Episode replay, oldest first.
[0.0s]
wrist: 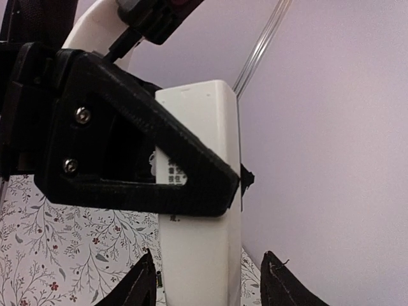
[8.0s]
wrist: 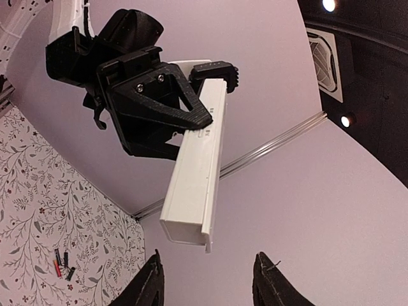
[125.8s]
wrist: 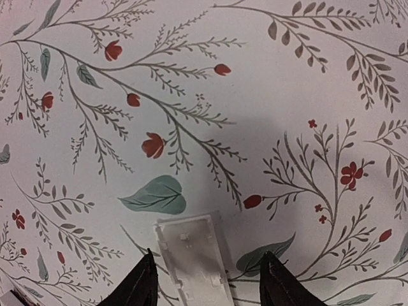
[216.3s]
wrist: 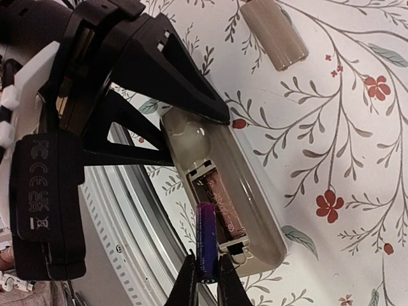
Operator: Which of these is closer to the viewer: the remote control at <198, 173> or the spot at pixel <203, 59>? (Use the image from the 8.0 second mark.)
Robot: The remote control at <198, 173>
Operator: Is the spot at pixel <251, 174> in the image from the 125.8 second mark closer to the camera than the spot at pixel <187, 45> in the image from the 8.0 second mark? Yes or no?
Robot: Yes
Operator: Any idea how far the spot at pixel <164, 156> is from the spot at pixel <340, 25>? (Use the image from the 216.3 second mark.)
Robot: 15.0 centimetres
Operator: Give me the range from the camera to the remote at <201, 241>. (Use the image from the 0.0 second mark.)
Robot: 7.3 centimetres
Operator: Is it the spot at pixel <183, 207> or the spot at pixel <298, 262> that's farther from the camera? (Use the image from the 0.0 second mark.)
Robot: The spot at pixel <298, 262>
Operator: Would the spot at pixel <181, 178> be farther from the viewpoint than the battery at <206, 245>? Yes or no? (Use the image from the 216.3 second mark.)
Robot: Yes
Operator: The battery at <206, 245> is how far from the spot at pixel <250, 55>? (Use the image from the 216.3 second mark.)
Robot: 12.0 centimetres
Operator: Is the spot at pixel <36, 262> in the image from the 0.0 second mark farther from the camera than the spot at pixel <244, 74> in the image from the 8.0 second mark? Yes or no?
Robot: No
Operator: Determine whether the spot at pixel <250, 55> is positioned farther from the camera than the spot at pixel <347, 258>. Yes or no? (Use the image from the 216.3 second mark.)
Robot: Yes
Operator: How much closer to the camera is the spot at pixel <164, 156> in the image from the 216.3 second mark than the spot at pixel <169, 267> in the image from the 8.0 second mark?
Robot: 54.0 centimetres
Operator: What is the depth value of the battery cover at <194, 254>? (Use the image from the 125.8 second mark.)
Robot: 10.0 centimetres
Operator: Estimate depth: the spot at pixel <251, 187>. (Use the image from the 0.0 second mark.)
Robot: 69.8 centimetres
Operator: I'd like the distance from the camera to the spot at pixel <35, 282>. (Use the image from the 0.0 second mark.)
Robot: 28.0 centimetres
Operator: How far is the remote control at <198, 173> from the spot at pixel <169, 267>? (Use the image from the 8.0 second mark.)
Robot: 72.1 centimetres
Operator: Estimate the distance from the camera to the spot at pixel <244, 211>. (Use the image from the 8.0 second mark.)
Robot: 73.8 centimetres
